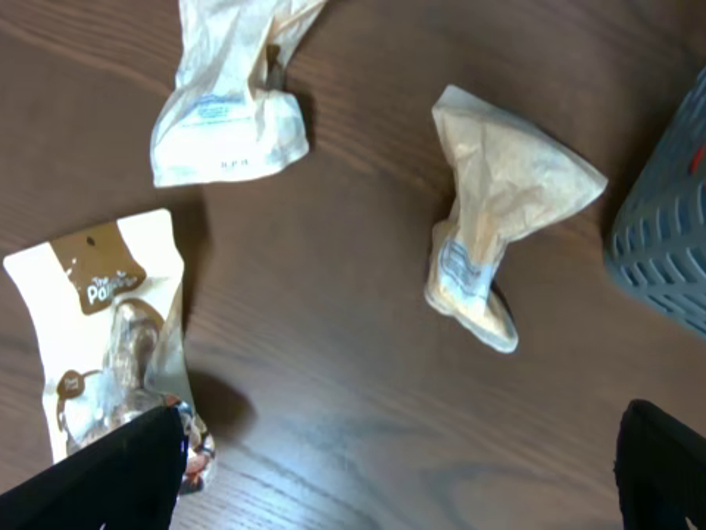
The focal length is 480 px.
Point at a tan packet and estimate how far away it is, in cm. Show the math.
Position in the image: (525, 183)
Opposite edges: (431, 305), (531, 125)
Apparent size = √((531 - 431)² + (305 - 125)²) = 206 px
Actual size ≈ 16.9 cm
Distance = focal length · actual size / apparent size = 480 · 16.9 / 206 = 39.4 cm
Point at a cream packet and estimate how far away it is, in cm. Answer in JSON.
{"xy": [228, 133], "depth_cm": 36.4}
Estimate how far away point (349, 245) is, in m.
0.40
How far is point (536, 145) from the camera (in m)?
0.38
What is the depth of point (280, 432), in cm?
38.2
